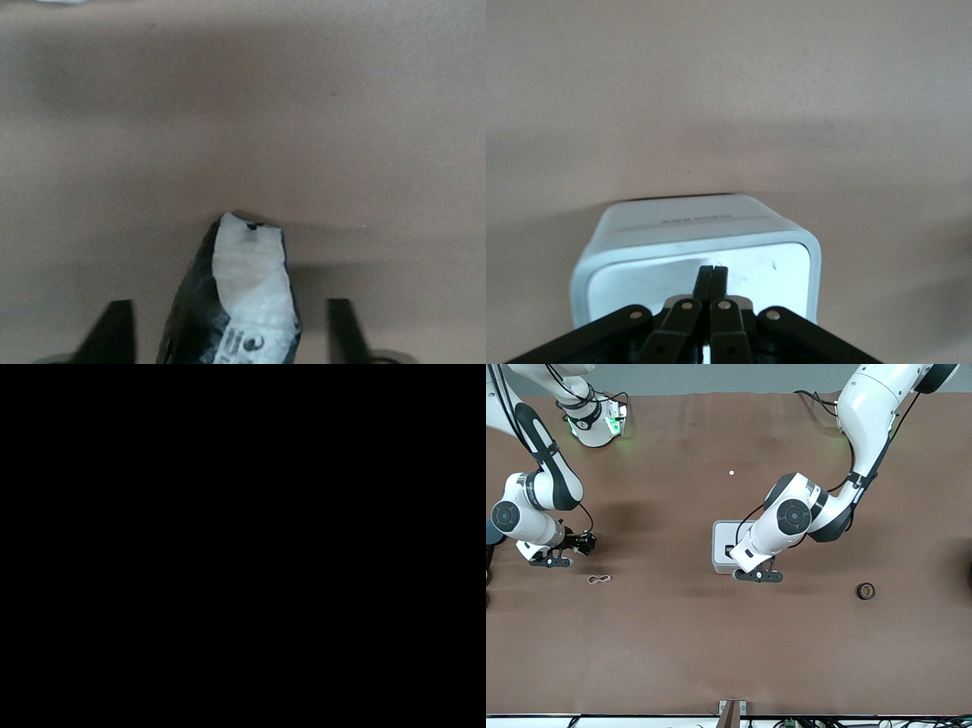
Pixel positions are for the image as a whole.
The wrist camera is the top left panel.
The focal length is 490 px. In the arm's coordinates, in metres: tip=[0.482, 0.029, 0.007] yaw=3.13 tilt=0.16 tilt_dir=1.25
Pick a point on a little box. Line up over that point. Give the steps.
Little box: at (221, 363)
Where the gripper would land: (230, 321)
Offset right in the picture ≈ 0.003 m
Offset up in the picture ≈ 0.018 m, after correcting for the viewing angle (in raw pixels, the point is below the landing spot)
Picture right, in the arm's axes = (cos(yaw), sin(yaw)) = (cos(3.13), sin(3.13)) = (-1.000, 0.012)
Picture up, in the arm's axes = (-sin(yaw), cos(yaw)) = (-0.012, -1.000)
Move = offset right × picture right + offset up × picture up = 0.003 × (-1.000, 0.012) + 0.018 × (-0.012, -1.000) = (-0.003, -0.018) m
Goal = tip + move = (0.482, 0.029) + (-0.003, -0.018) = (0.479, 0.011) m
Length of the move = √((-0.003)² + (-0.018)²) = 0.018 m
Lined up before the move (within 0.02 m)? 0.018 < 0.02, so yes
